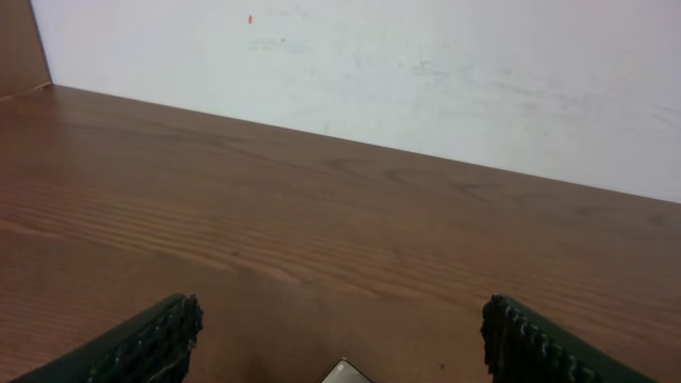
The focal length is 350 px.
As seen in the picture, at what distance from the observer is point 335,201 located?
44.4 centimetres

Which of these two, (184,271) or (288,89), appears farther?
(288,89)

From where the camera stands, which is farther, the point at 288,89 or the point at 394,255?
the point at 288,89

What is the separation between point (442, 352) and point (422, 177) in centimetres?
31.0

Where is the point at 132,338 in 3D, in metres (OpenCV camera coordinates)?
(-0.043, 0.030, 0.070)

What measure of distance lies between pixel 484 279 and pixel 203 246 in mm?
290

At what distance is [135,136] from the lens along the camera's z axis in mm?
498

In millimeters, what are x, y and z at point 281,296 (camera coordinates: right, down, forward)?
(-54, 91, 302)

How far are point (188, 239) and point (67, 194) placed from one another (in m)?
0.153

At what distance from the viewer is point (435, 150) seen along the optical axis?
0.617 m

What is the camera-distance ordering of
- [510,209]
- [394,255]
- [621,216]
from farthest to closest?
[621,216] > [510,209] > [394,255]

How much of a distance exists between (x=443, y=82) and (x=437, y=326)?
0.397m

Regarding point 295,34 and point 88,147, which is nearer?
point 88,147

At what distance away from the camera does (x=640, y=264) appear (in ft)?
1.444

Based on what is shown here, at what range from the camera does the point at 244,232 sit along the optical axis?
364 millimetres

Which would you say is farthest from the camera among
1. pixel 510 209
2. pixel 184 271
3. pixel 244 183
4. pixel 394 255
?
pixel 510 209

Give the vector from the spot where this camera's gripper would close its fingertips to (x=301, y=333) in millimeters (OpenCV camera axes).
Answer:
(-32, 79, 179)

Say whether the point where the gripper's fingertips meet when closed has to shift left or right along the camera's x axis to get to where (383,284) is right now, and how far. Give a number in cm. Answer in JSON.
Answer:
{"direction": "right", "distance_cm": 4.0}

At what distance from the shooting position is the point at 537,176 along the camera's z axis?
62.7 cm

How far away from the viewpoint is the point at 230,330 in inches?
10.47

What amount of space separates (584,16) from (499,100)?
158 mm

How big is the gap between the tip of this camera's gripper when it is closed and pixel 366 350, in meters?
0.199

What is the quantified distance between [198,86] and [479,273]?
0.521 m

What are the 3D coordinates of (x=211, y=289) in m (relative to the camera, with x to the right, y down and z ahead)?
(-0.113, 0.084, 0.295)

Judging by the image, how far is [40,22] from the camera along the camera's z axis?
54.8 cm

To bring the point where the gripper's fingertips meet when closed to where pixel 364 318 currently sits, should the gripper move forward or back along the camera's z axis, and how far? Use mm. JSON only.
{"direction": "forward", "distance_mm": 202}

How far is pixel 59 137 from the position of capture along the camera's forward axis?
459 millimetres
